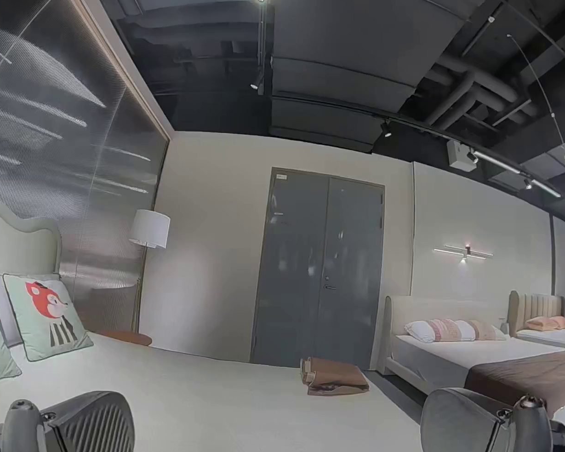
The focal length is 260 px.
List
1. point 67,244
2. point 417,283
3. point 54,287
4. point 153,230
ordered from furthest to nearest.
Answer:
1. point 417,283
2. point 153,230
3. point 67,244
4. point 54,287

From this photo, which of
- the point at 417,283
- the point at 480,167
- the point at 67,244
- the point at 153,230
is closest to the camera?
the point at 67,244

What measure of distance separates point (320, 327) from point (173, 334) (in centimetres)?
171.5

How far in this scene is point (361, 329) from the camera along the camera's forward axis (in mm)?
2853

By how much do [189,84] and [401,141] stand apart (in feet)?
10.501

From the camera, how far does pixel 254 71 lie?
3268mm

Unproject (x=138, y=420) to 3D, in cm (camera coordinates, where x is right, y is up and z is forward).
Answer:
(-40.9, -52.4, 51.5)

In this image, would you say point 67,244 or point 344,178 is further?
point 344,178

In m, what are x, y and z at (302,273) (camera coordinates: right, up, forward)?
(0.227, -0.538, 2.948)

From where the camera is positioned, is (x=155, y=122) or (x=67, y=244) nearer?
(x=67, y=244)

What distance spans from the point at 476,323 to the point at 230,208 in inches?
130.46

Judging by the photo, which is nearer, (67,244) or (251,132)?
(67,244)

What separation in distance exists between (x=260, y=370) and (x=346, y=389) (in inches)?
17.20

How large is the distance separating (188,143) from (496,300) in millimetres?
4952

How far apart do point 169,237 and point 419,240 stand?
10.287ft

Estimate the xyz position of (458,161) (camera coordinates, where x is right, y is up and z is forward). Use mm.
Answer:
(2576, 1048, 3277)

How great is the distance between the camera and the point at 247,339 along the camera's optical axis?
2.732 metres

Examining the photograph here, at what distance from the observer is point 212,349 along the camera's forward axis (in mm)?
2668

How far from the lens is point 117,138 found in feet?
6.729

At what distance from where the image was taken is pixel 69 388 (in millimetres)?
548

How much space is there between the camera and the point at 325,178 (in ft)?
10.555

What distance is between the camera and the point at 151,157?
280.8 centimetres

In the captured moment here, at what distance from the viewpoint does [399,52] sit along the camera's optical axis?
170.4 centimetres
